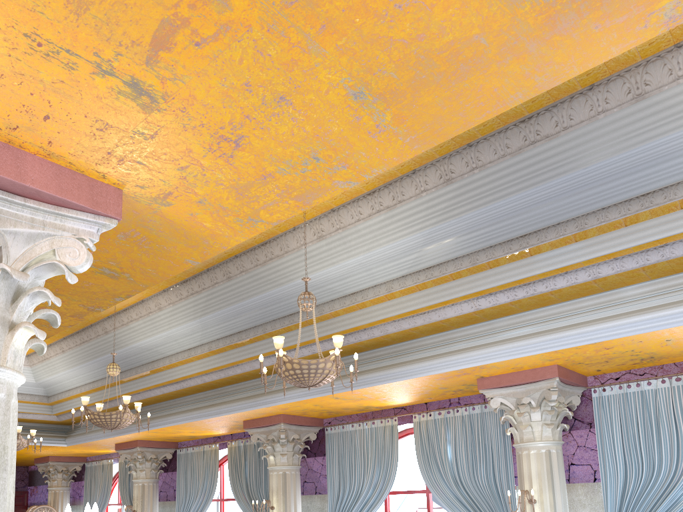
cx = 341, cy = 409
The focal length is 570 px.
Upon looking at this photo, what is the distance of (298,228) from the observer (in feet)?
21.9

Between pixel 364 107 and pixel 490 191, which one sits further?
pixel 490 191

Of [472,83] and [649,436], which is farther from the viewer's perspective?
[649,436]

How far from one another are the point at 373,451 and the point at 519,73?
7860 millimetres

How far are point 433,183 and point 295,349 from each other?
3.25m

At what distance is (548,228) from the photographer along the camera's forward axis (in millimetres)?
5455

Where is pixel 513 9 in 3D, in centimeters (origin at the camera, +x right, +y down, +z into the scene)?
(53, -124, 177)

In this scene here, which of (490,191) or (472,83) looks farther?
(490,191)

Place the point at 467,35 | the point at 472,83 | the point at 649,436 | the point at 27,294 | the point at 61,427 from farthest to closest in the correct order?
the point at 61,427
the point at 649,436
the point at 27,294
the point at 472,83
the point at 467,35

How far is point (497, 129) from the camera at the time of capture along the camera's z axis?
5.04 metres

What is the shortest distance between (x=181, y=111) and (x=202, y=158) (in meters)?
0.30

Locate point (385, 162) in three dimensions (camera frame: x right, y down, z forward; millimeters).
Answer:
(198, -1105, 2553)

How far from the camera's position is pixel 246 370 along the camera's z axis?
354 inches

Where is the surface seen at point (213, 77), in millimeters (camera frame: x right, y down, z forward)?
(-448, -1167, 2003)

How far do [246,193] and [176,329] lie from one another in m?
6.43

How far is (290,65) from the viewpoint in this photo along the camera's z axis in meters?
1.96

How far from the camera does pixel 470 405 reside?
856cm

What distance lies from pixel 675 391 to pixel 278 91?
6.38 m

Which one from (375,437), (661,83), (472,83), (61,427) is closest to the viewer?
(472,83)

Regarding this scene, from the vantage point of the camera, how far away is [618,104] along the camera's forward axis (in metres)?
4.49

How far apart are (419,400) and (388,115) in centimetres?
688

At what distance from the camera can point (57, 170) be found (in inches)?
97.2

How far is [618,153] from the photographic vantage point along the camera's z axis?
4655 millimetres
